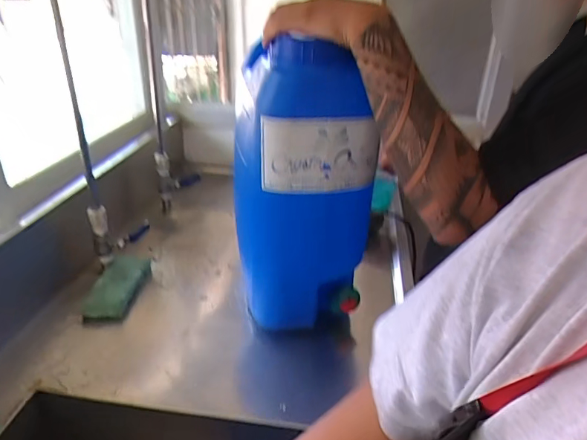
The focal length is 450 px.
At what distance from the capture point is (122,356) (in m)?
0.650

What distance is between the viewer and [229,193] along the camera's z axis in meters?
1.105

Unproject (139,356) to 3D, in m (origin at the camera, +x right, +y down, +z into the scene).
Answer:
(-0.224, 0.198, 0.648)

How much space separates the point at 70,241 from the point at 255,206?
0.349m

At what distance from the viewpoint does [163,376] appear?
2.012 feet

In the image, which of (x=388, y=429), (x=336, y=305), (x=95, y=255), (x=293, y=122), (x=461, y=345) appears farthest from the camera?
(x=95, y=255)

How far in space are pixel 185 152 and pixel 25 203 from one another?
612 millimetres

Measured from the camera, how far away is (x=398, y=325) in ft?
1.275

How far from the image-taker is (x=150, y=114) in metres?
1.065

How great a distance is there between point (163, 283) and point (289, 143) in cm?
40.8

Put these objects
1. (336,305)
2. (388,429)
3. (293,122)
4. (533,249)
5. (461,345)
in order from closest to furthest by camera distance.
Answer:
(533,249), (461,345), (388,429), (293,122), (336,305)

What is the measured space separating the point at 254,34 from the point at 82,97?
0.969 metres

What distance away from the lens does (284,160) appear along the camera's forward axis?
0.536 metres

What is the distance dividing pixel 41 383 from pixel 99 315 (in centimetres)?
14.0

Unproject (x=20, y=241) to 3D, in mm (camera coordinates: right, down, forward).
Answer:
(-418, 32, 683)

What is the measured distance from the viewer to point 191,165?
1.225 meters

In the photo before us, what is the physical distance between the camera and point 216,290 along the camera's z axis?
782 millimetres

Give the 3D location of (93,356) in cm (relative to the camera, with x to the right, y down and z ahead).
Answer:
(-28.8, 19.7, 64.5)

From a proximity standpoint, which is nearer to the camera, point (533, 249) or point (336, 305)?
point (533, 249)

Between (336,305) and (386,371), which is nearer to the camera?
(386,371)

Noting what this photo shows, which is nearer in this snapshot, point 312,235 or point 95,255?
point 312,235

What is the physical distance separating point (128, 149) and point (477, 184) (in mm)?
762

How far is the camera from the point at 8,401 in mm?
552
